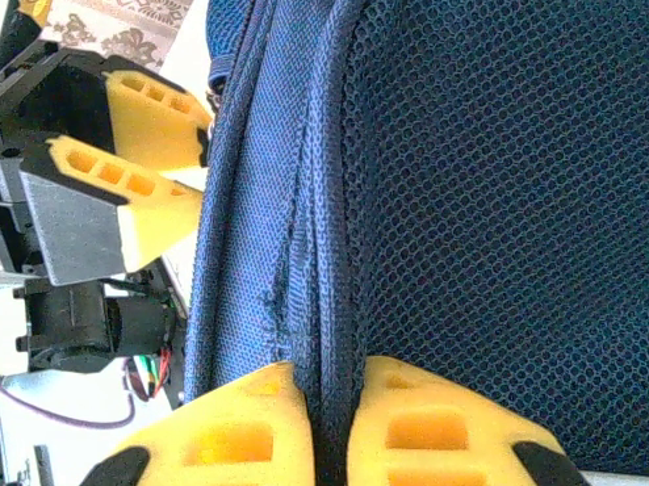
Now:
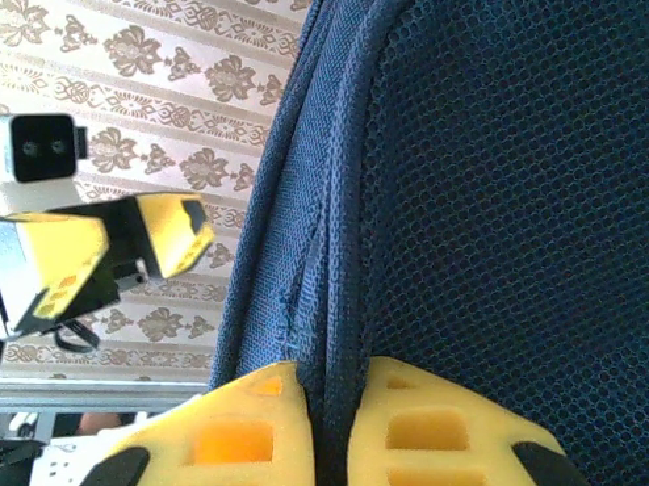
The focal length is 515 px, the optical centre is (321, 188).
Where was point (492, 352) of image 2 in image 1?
moved
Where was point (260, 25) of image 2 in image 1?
out of view
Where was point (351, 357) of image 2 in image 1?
on the gripper
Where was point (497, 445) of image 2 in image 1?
on the gripper
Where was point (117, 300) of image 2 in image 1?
out of view
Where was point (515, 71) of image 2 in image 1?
moved
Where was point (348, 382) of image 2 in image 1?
on the gripper
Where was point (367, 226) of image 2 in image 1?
moved
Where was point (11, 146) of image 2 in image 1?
out of view
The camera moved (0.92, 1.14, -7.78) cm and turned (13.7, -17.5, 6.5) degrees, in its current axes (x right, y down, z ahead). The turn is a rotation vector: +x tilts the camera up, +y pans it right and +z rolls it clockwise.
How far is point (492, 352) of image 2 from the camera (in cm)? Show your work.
In image 1: it moved, so can't triangulate
Depth by eye: about 10.7 cm
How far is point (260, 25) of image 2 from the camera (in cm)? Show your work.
In image 1: out of view, so can't triangulate
Depth by eye: about 71.9 cm
